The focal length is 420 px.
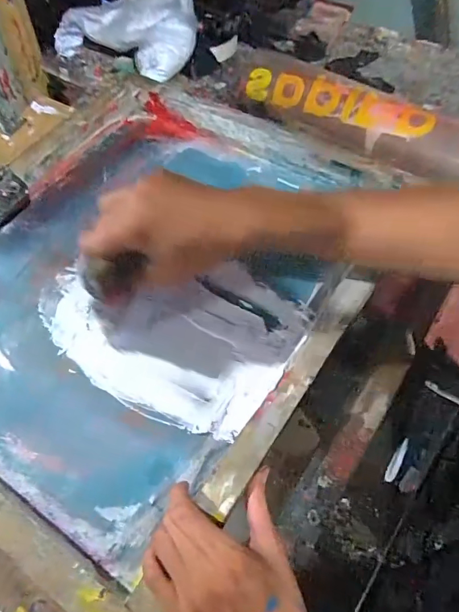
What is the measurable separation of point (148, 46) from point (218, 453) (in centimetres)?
61.0

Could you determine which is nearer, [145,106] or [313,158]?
[313,158]

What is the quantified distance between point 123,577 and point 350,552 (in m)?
0.187

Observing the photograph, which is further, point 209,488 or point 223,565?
point 209,488

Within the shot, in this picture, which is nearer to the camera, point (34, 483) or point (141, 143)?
point (34, 483)

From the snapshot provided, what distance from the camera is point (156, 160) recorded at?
1.930ft

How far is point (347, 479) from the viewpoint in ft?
1.233

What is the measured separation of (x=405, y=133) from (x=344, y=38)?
1.008ft

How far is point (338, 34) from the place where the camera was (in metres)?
0.737

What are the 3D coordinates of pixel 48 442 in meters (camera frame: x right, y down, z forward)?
(-0.172, 0.130, 0.370)

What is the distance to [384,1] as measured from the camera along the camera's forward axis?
97.5 centimetres

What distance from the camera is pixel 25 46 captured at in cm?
66.2

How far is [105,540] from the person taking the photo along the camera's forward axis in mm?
327

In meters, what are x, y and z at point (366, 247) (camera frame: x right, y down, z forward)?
(0.104, -0.043, 0.352)

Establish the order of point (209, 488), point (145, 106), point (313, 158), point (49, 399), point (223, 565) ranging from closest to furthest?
point (223, 565) < point (209, 488) < point (49, 399) < point (313, 158) < point (145, 106)

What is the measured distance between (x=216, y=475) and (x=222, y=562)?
7.7cm

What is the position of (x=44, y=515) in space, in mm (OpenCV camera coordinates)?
(-161, 181, 332)

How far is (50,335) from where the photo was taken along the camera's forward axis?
433 mm

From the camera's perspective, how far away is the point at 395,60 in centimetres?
71.2

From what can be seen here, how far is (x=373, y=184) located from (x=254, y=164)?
152 mm

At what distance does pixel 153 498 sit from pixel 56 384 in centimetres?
15.0

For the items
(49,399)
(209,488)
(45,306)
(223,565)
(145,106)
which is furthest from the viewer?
(145,106)

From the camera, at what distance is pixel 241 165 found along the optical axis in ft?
1.927
